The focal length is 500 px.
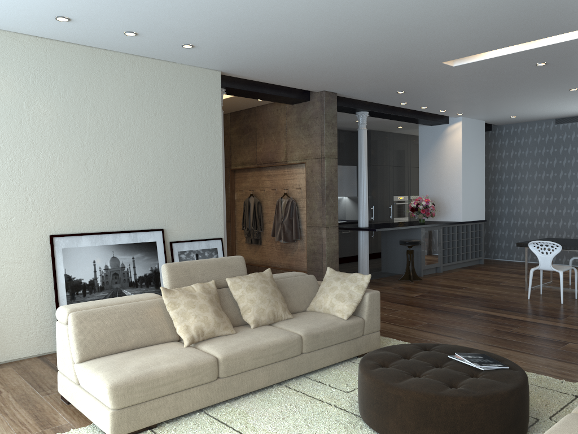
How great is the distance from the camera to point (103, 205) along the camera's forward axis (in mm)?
5116

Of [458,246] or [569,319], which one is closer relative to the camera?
[569,319]

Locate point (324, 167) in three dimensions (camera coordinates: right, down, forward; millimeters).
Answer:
(520, -717, 7266)

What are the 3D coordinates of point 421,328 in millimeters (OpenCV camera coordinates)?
(1457, 1227, 5508)

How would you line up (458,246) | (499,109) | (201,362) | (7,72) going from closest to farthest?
(201,362) → (7,72) → (499,109) → (458,246)

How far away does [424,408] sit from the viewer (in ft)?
9.15

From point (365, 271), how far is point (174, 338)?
5.25 metres

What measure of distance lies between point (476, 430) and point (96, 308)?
259 centimetres

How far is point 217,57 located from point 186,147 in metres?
1.06

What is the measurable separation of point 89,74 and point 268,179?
3859 mm

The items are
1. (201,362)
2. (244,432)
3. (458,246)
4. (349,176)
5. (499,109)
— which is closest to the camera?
(244,432)

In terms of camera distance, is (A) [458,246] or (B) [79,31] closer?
(B) [79,31]

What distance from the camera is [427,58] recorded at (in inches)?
221

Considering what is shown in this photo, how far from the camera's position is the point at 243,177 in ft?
29.2

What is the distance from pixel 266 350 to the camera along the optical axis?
146 inches

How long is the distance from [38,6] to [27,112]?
41.9 inches

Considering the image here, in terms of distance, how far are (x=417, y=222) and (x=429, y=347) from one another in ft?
20.7

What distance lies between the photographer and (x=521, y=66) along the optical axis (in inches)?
237

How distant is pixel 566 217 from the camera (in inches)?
399

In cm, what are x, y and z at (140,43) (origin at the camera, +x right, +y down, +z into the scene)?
(-147, -171, 494)

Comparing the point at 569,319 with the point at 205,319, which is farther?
the point at 569,319

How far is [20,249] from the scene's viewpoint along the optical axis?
4607 millimetres

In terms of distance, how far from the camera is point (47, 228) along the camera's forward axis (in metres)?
4.76
